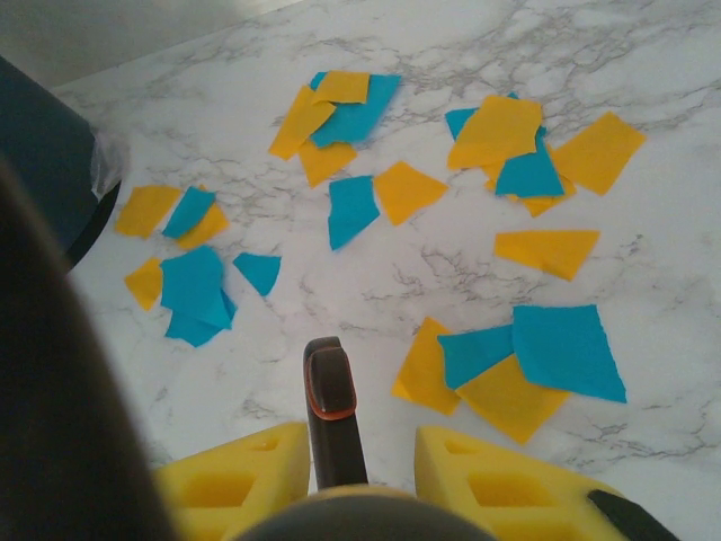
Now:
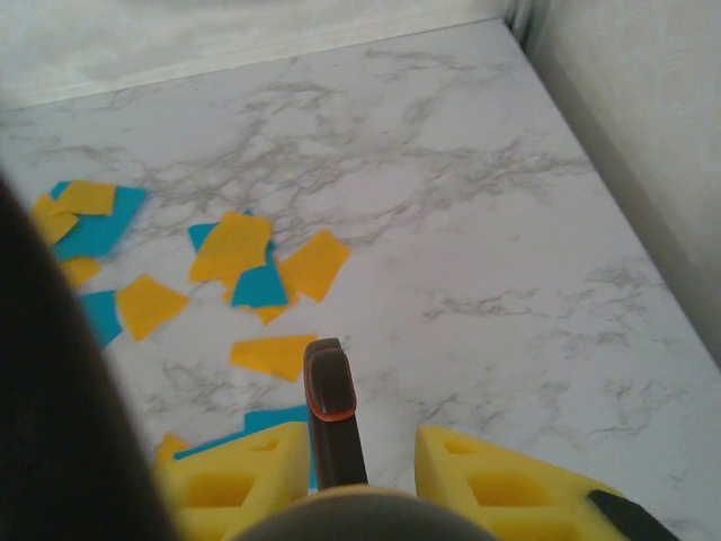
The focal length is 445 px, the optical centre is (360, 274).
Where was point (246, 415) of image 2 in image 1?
[514, 308]
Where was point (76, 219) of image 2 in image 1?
[333, 107]
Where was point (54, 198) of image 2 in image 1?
[313, 89]
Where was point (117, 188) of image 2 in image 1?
[371, 77]
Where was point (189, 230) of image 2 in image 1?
[446, 116]
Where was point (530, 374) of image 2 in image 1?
out of view
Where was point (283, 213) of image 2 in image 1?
[555, 96]
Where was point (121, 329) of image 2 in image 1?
[378, 213]
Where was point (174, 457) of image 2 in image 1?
[437, 339]
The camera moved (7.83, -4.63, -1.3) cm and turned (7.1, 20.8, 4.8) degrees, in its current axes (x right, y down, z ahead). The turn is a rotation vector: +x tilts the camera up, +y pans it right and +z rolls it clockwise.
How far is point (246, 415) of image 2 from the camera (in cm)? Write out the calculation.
Match in image 1: (514, 308)
Lens distortion: small
With the camera's turn undone = (514, 308) rotated by (-7.1, -20.8, -4.8) degrees = (352, 355)
Parallax in x = 352 − 246 = 106 px
Pixels from centre = 352 − 360 = -8 px
Depth = (focal length × move right − pixels from centre × move ahead) / parallax = (445 × 7.83 − (-8) × (-1.3)) / 106 = (3484.35 − 10.4) / 106 = 3473.95 / 106 = 32.8 cm
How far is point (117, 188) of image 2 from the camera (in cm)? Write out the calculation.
Match in image 1: (371, 77)
Lens distortion: small
With the camera's turn undone = (371, 77) rotated by (-7.1, -20.8, -4.8) degrees = (192, 137)
Parallax in x = 192 − 117 = 75 px
Pixels from centre = 192 − 360 = -168 px
Depth = (focal length × move right − pixels from centre × move ahead) / parallax = (445 × 7.83 − (-168) × (-1.3)) / 75 = (3484.35 − 218.4) / 75 = 3265.95 / 75 = 43.5 cm
